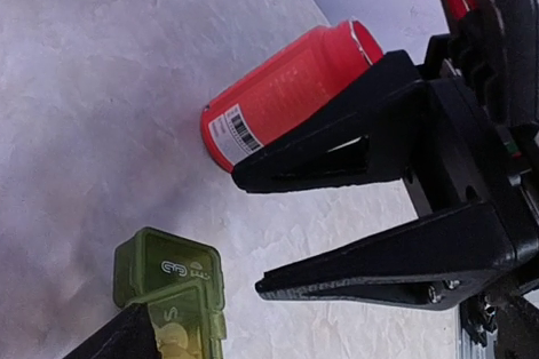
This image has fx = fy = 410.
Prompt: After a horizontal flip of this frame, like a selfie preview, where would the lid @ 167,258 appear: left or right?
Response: right

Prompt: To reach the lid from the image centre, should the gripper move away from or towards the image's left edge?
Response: towards

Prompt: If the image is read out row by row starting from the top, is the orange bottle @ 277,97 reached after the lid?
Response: no

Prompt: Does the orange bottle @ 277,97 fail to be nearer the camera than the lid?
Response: yes

